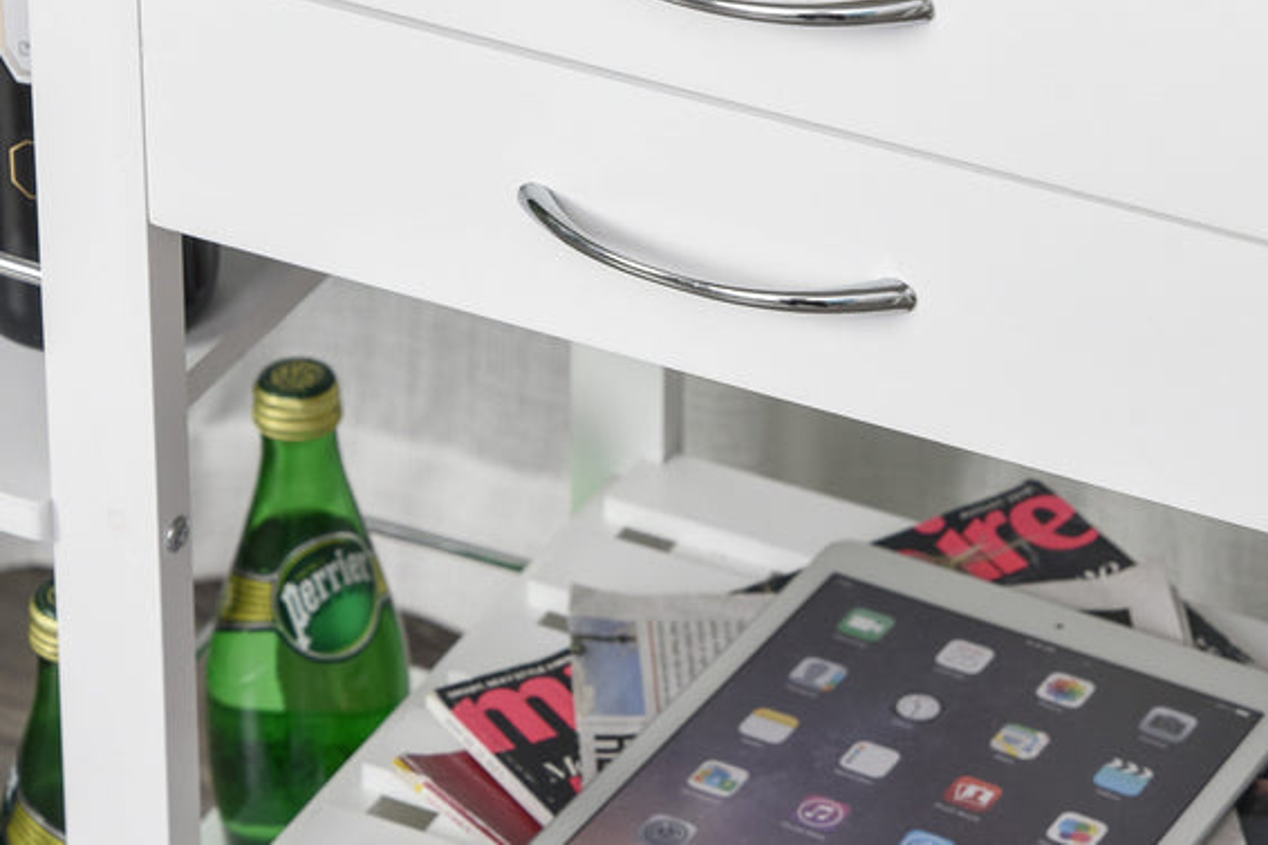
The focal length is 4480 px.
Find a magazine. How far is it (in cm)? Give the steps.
Position in the image: (520, 729)
Opposite edges: (480, 678), (572, 796)
Size in the image = √((572 − 480)² + (796 − 678)²) = 150 px
Real size ≈ 4.7 cm
Distance = focal length × real size / size in the image = 4480 × 4.7 / 150 = 140.4 cm
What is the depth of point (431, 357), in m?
1.72
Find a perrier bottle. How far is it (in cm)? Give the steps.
Position in the image: (296, 619)
Opposite edges: (269, 839), (319, 364)
Size in the image = √((319 − 269)² + (839 − 364)²) = 478 px
Real size ≈ 16.1 cm
Distance = focal length × real size / size in the image = 4480 × 16.1 / 478 = 150.9 cm
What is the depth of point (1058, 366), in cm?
112.0
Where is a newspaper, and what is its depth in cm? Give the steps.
Position in the image: (641, 657)
Opposite edges: (579, 713), (765, 595)
Size in the image = √((765 − 579)² + (713 − 595)²) = 220 px
Real size ≈ 7.1 cm
Distance = focal length × real size / size in the image = 4480 × 7.1 / 220 = 144.6 cm
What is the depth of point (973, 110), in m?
1.10
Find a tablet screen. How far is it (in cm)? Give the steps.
Position in the image: (921, 740)
Opposite edges: (572, 834), (1257, 720)
Size in the image = √((1257 − 572)² + (834 − 720)²) = 694 px
Real size ≈ 21.1 cm
Distance = focal length × real size / size in the image = 4480 × 21.1 / 694 = 136.2 cm
